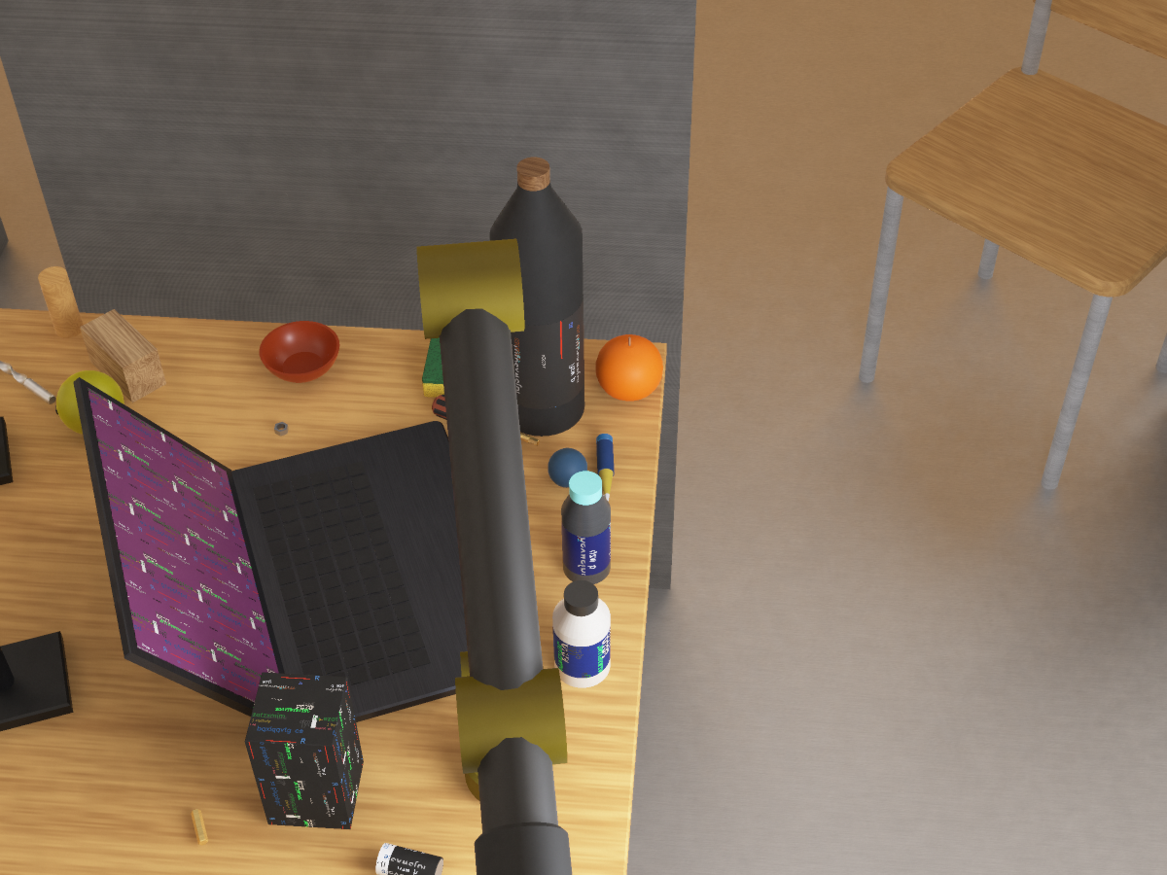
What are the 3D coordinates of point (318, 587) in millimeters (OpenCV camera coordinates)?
(-249, 141, 1570)

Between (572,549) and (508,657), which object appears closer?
(508,657)

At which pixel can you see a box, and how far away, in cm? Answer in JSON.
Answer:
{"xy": [305, 750], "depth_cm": 132.2}

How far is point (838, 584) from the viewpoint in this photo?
267.4cm

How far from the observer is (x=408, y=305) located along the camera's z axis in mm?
2273

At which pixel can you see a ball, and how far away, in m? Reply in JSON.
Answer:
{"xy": [565, 466], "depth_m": 1.643}

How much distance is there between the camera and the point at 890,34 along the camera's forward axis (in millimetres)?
3755

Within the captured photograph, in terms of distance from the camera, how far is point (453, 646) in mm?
1523

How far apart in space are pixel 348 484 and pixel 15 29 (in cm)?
77.9

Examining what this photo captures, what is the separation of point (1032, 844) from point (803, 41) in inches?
79.56

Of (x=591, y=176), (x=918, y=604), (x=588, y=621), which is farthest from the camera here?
(x=918, y=604)

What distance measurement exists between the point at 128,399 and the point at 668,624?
110.8 cm

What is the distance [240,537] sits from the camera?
5.248 ft

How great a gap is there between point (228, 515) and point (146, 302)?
799 millimetres

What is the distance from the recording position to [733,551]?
2.72m

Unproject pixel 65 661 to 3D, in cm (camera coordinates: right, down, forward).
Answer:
(-47.2, 20.4, 152.3)

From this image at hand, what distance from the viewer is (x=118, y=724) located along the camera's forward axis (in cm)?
148.2

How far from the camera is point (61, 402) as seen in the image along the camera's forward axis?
5.538 feet

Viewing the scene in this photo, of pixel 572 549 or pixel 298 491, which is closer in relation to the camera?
pixel 572 549
